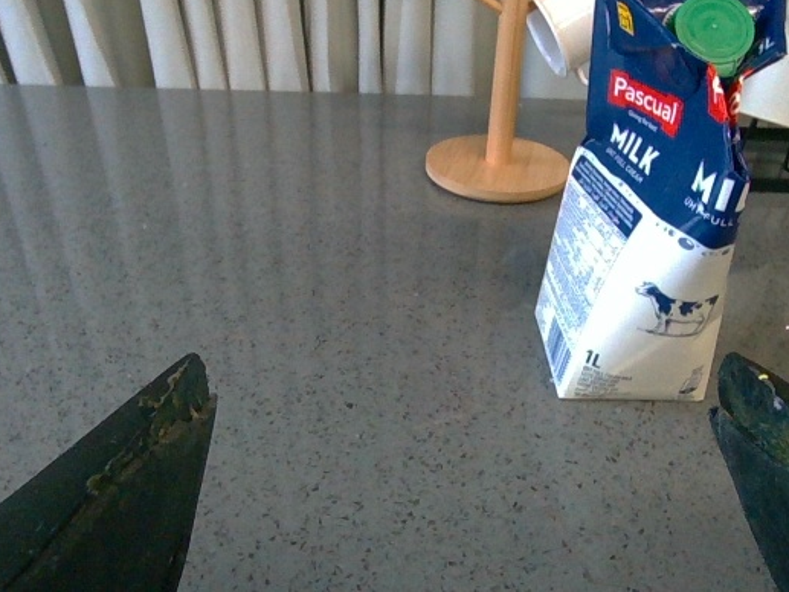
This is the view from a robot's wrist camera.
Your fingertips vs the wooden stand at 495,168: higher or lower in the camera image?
Lower
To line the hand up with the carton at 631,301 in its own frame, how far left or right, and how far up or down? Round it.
9 cm to the right, 8 cm down
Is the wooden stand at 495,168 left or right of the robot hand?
Right
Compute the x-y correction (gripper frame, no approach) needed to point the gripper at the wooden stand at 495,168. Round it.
7 cm to the right, 14 cm down
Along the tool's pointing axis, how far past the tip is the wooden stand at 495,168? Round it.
40 cm
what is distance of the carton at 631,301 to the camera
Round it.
26 cm
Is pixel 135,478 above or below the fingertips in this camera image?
Below
